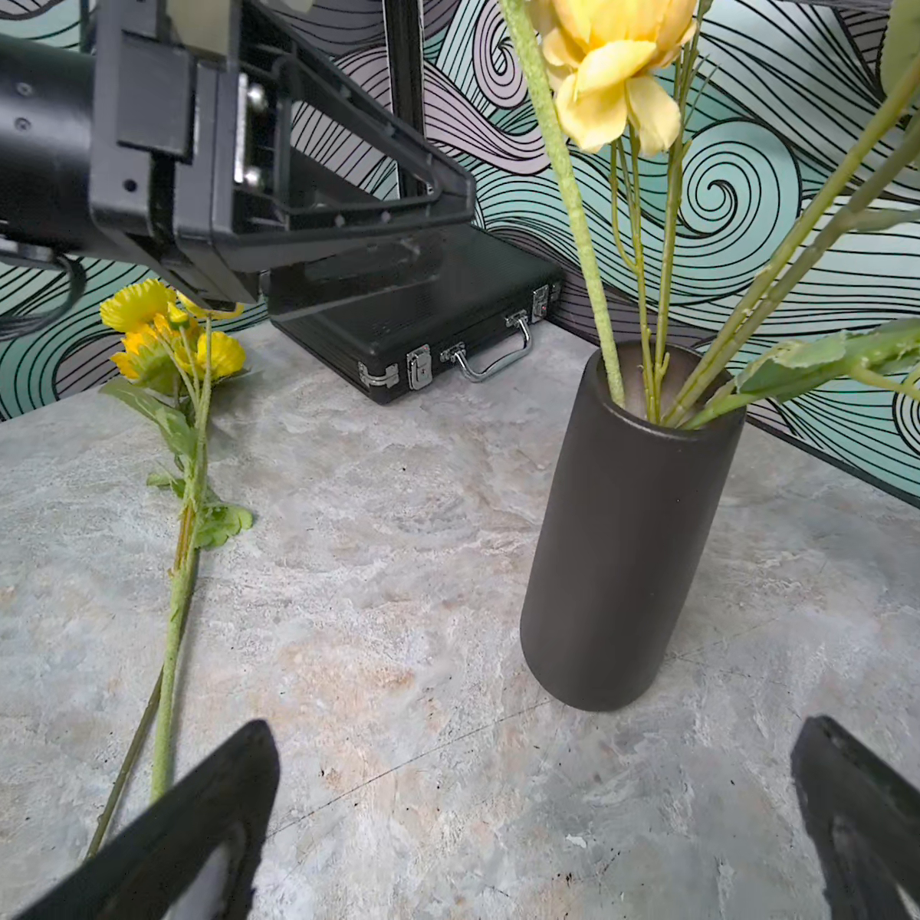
the black vase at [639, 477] forward offset from the fingertips along the gripper's axis (m): 0.137
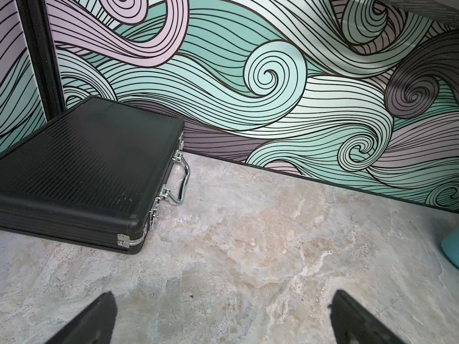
the black case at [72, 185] forward offset from the fingertips along the gripper's axis (m): 0.182
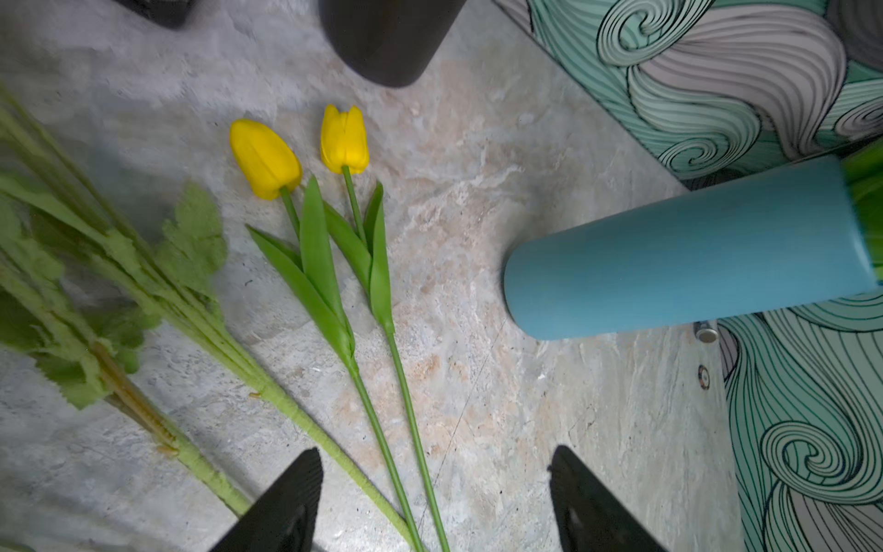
the blue vase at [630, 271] forward offset from the fingertips along the gripper's axis (m): 0.141
